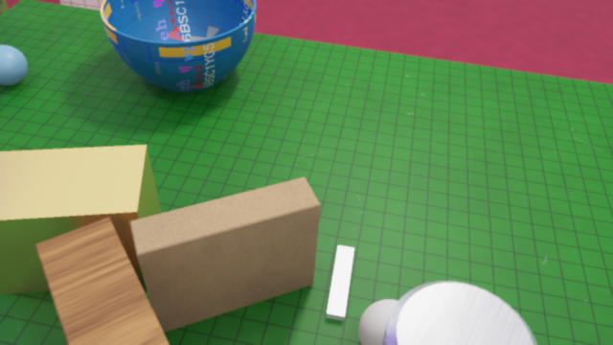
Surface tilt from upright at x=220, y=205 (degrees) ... 90
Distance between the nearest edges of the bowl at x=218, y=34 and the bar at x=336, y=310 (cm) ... 21.5
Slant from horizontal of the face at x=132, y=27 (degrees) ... 66
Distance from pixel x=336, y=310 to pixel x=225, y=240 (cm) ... 10.2
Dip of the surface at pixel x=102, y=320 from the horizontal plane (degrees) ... 0
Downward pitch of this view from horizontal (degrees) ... 44
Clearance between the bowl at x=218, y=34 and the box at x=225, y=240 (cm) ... 19.9
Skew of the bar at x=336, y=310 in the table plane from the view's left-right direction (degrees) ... 80
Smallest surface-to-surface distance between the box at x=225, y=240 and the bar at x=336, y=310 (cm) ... 1.3
